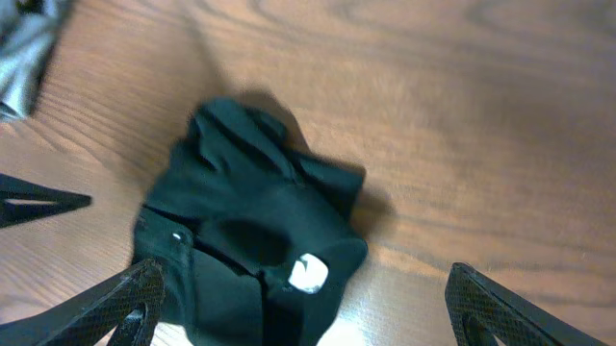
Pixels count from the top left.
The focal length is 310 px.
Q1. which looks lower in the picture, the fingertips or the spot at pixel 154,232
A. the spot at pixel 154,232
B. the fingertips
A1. B. the fingertips

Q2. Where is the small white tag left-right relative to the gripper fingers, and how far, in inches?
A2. Right by 0.1 in.

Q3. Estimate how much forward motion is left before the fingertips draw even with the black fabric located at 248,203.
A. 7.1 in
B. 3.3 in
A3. A. 7.1 in

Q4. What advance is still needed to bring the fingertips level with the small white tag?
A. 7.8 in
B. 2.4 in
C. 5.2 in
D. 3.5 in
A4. C. 5.2 in

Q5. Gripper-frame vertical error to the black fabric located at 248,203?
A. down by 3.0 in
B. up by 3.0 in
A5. A. down by 3.0 in

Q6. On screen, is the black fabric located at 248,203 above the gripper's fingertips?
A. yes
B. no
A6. A. yes

